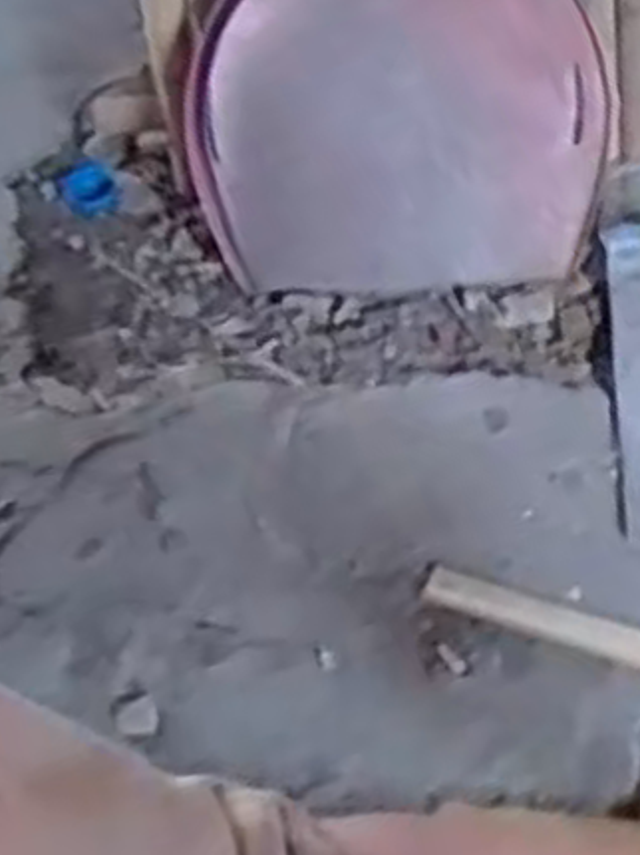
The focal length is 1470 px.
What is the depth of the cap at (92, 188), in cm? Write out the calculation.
Edge pixels: (56, 188), (119, 188)
Actual size ≈ 7.2 cm
Size in pixels = 119 - 56 = 63 px
Depth = focal length × actual size / size in pixels = 1470 × 7.2 / 63 = 168.0 cm
